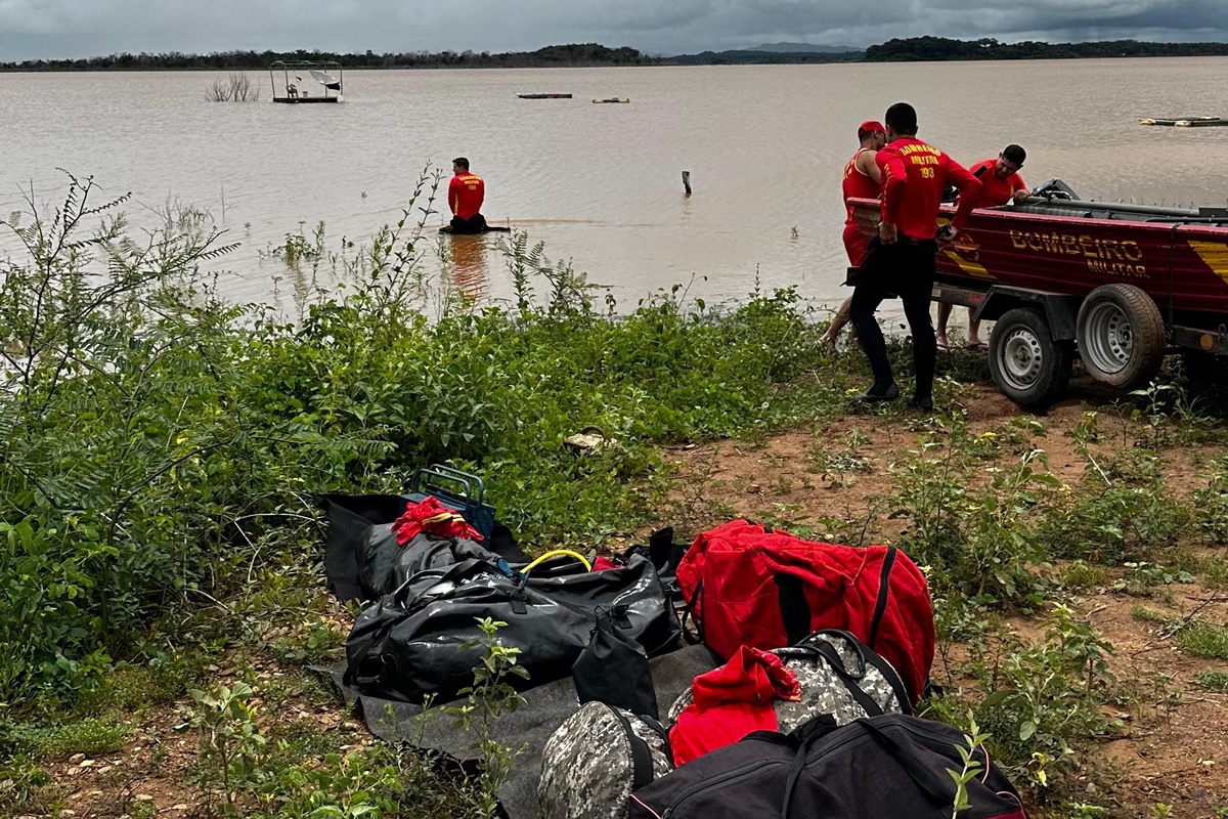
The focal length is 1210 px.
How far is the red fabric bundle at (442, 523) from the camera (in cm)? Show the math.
Endpoints: (395, 539), (483, 536)
True size ≈ 39.5 cm
Size in the image = √((483 - 395)² + (539 - 536)²) = 88 px
Depth = focal length · true size / size in the image = 1210 · 39.5 / 88 = 543.1 cm
